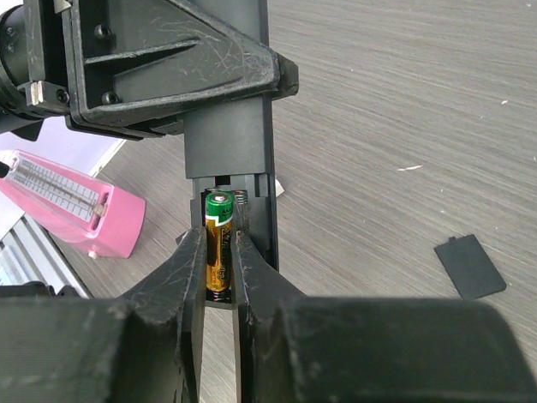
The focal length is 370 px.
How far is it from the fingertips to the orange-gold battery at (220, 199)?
0.8 inches
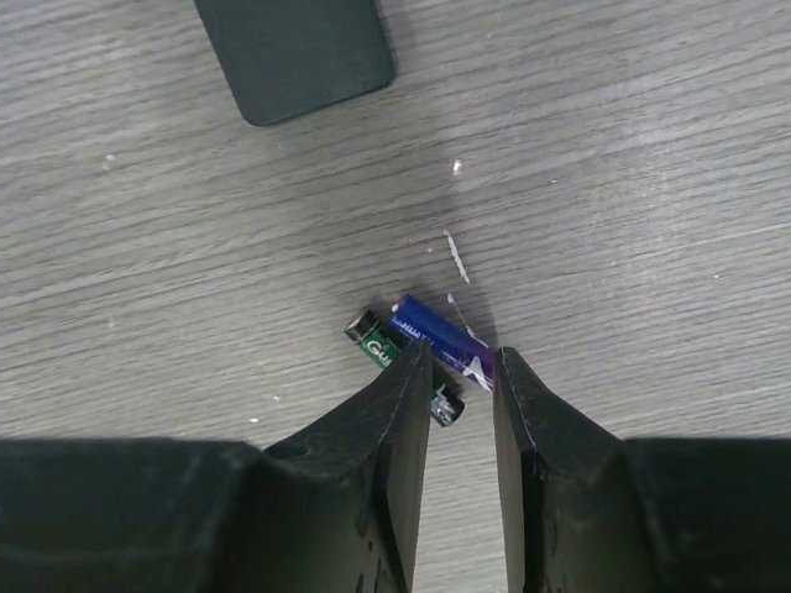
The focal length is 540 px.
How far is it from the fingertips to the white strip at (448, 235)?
1.4 inches
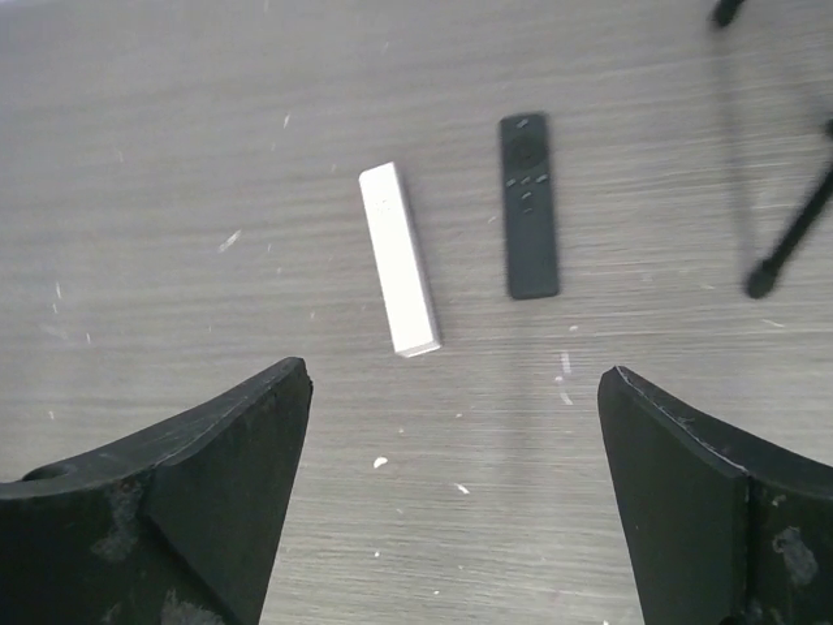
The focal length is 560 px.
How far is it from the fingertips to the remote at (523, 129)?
13.3 inches
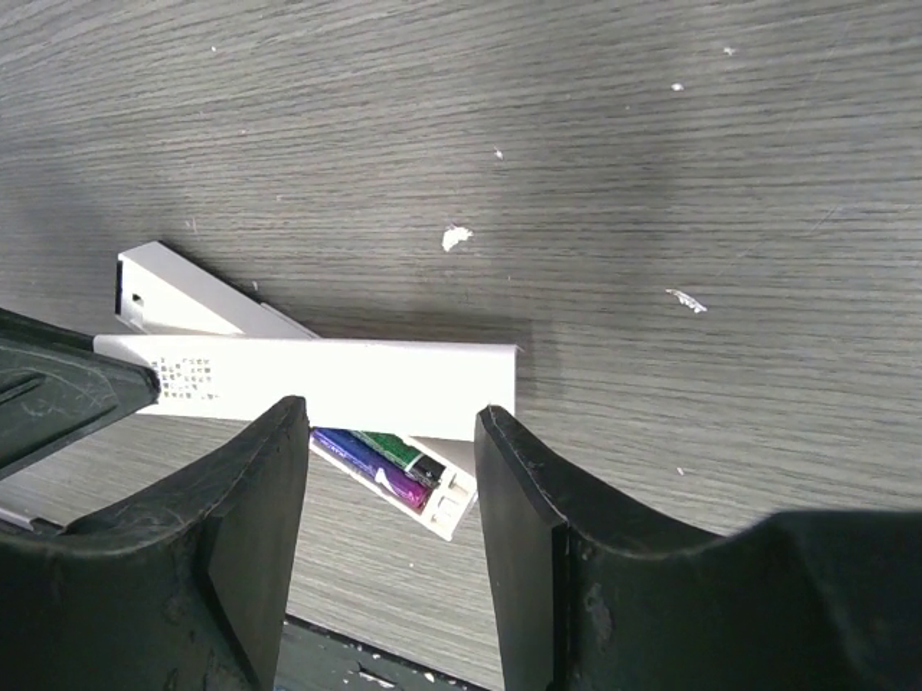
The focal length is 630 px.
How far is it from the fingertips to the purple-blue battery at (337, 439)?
2.3 inches
